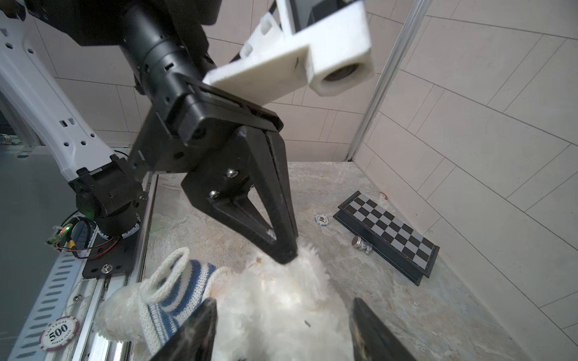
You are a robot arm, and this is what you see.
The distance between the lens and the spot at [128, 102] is 22 in.
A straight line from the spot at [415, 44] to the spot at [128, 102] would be 33 in long.
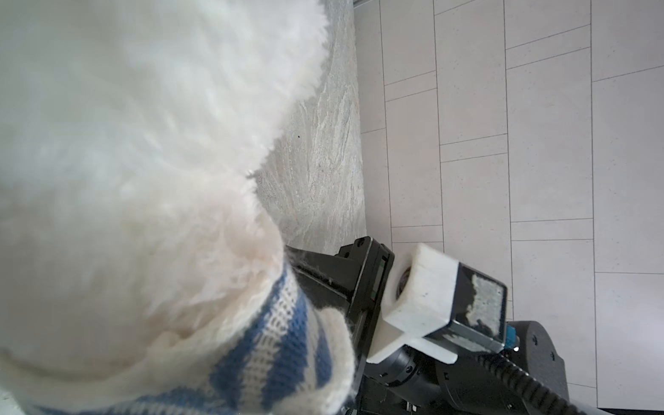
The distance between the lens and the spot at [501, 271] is 26 in.
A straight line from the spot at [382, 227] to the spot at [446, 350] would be 25 in long.
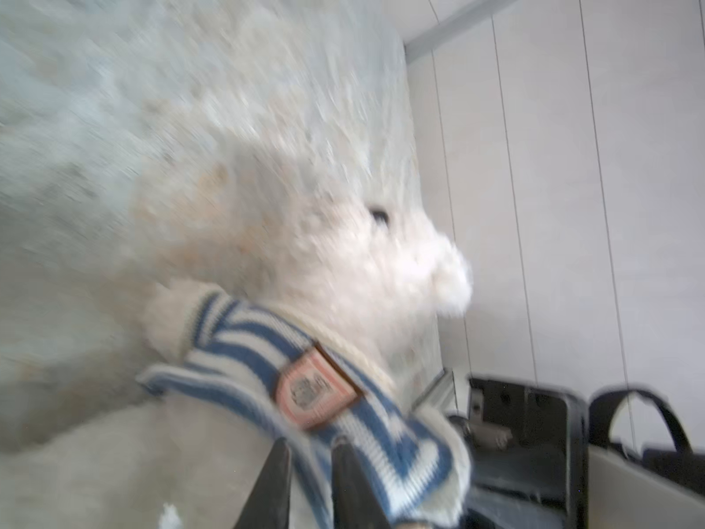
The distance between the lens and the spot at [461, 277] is 9 in.
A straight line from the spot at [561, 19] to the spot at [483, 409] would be 29 in long.
